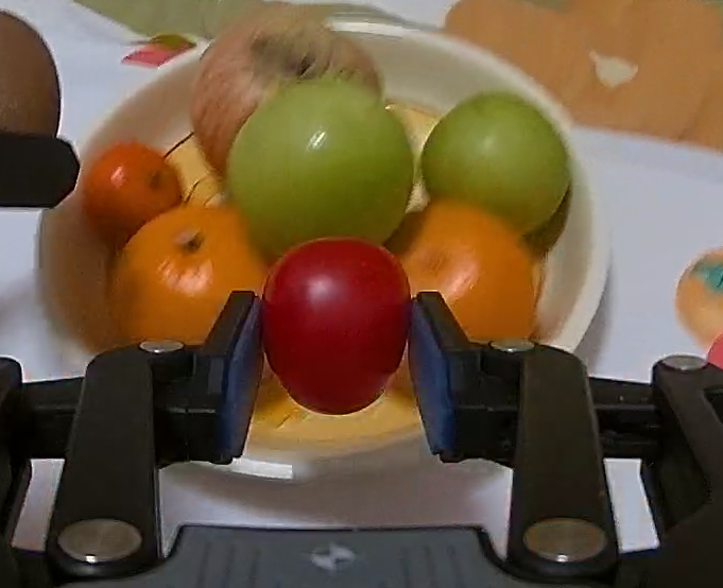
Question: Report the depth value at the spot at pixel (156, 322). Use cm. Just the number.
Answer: 23.7

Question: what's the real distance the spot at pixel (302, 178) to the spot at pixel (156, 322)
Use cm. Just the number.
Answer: 6.5

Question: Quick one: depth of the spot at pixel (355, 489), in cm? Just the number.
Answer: 25.1

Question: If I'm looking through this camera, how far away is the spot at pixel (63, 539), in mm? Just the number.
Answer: 63

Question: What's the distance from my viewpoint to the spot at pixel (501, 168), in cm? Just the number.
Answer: 26.0

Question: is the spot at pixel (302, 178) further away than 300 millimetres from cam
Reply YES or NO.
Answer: NO

